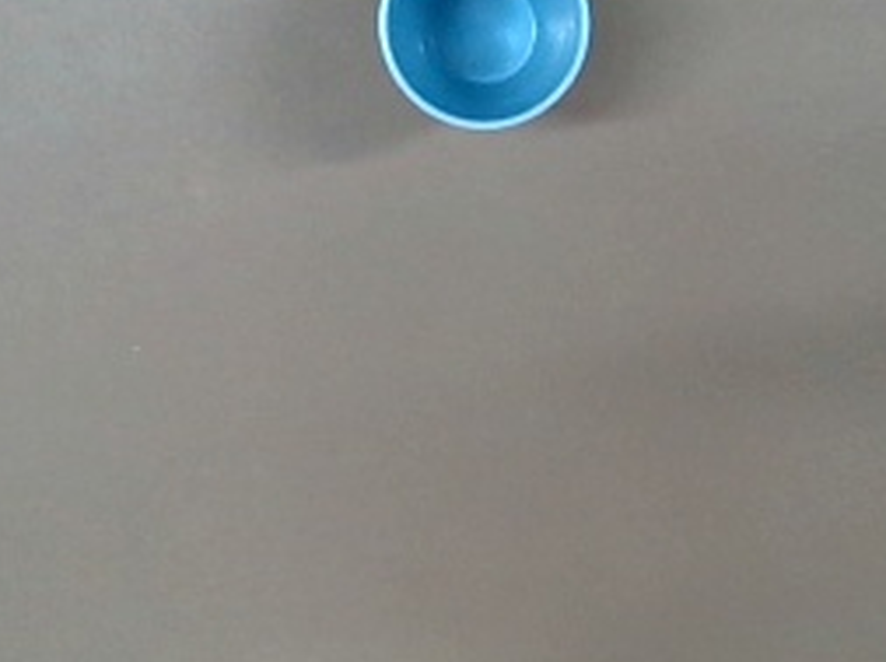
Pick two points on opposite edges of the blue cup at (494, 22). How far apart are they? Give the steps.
Actual size ≈ 8.4 cm
Endpoints: (379, 22), (590, 22)
Apparent size = 590 − 379 = 211 px
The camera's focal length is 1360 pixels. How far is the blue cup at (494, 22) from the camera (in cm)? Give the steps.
Distance from the camera = focal length × actual size ÷ apparent size = 1360 × 8.4 ÷ 211 = 54.1 cm
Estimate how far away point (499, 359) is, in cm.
63.2
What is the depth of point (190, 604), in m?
0.65
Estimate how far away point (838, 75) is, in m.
0.61
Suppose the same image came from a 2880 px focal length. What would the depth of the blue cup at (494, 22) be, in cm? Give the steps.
Distance from the camera = focal length × actual size ÷ apparent size = 2880 × 8.4 ÷ 211 = 114.7 cm
